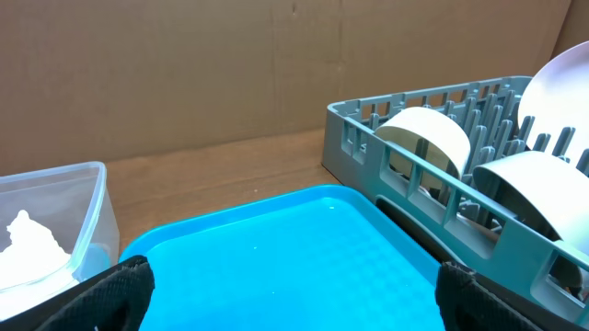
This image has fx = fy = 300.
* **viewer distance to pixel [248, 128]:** 0.630 metres
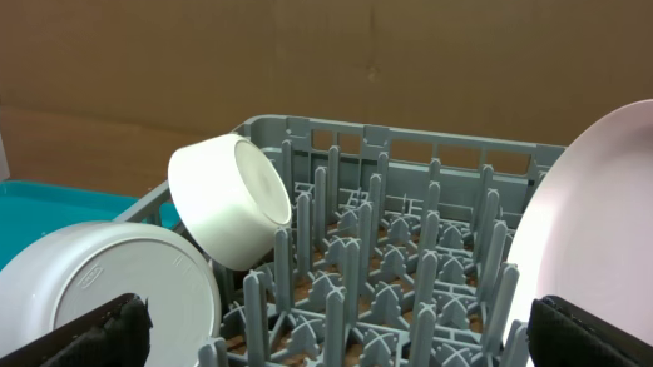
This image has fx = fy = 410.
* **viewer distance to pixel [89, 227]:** 0.219 metres
